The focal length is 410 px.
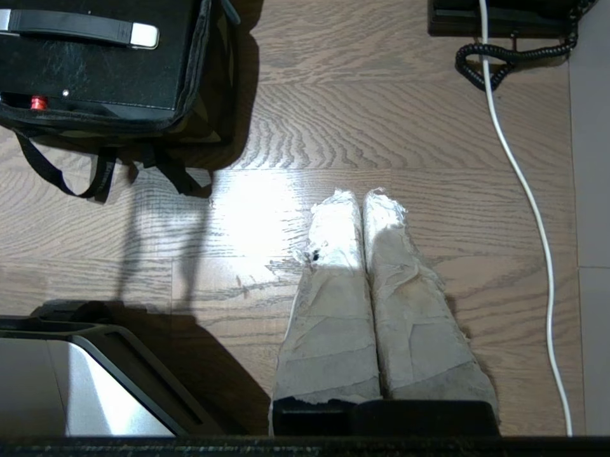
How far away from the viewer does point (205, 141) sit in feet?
1.960

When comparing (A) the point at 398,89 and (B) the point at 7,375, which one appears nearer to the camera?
(B) the point at 7,375

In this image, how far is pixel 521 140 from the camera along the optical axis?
0.607m

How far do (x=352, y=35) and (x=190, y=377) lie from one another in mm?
572

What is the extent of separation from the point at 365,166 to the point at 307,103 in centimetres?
13.1

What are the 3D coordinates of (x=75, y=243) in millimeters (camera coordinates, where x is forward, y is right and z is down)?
(633, -344, 23)

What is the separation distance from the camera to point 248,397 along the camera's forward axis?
606mm

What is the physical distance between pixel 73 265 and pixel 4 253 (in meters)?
0.107

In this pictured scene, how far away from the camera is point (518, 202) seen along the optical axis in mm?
602

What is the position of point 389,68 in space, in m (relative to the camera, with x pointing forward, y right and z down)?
(0.630, 0.132, -0.247)

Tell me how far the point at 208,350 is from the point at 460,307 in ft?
1.243

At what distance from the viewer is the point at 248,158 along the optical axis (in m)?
0.630

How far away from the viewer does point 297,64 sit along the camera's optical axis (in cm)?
63.7

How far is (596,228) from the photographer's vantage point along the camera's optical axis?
550mm

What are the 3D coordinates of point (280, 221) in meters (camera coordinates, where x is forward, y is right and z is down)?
(0.620, -0.035, -0.010)

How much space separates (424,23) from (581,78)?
0.245 meters

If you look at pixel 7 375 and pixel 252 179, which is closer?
pixel 7 375

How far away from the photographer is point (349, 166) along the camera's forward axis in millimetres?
621

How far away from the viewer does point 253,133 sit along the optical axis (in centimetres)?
63.2

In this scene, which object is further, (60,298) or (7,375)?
(60,298)

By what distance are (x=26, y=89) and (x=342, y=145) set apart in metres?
0.405
